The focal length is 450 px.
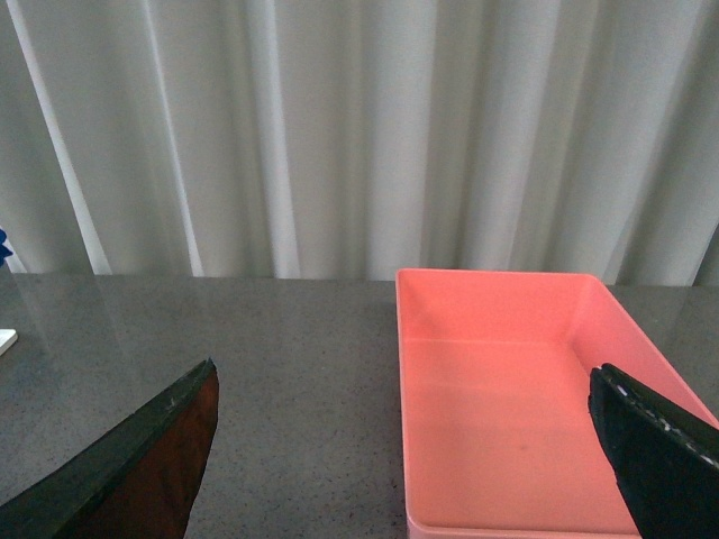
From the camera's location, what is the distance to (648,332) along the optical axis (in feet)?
2.033

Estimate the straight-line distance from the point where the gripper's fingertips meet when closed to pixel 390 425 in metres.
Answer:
0.396

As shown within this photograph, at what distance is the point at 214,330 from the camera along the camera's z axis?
24.33 inches

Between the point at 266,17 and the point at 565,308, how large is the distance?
522 mm

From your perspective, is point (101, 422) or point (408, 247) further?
point (408, 247)

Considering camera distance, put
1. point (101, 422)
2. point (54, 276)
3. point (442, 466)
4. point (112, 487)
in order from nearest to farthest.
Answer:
point (112, 487)
point (442, 466)
point (101, 422)
point (54, 276)

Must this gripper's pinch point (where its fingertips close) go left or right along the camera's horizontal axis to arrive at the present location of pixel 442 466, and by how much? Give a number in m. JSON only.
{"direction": "right", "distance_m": 0.070}

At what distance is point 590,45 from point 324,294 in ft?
1.662

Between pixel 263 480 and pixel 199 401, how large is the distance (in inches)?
14.49

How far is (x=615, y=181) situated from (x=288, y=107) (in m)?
0.474

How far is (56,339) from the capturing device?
23.47 inches

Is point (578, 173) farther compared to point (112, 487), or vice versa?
point (578, 173)

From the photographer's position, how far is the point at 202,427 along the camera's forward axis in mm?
90

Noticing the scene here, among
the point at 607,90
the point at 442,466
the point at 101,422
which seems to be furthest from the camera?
the point at 607,90

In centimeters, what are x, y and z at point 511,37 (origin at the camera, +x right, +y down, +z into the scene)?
(19.0, -29.8, 55.7)

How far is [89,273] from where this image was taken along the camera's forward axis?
2.548 feet

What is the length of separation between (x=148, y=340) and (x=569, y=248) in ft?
2.124

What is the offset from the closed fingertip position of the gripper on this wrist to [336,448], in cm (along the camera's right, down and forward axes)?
(-3.1, 15.0, 34.3)

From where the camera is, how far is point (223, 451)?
0.439 m

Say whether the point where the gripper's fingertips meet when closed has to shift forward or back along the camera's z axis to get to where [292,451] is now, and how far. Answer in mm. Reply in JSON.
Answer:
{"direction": "forward", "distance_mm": 339}

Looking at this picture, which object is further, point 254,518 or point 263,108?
point 263,108

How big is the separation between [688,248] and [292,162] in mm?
623

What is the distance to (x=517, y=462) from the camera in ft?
1.401

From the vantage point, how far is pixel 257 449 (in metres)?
0.442

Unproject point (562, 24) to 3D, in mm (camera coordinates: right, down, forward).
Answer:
(247, -306, 540)

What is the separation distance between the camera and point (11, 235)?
0.712m

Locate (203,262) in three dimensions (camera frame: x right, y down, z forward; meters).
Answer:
(-0.258, -0.021, 0.738)
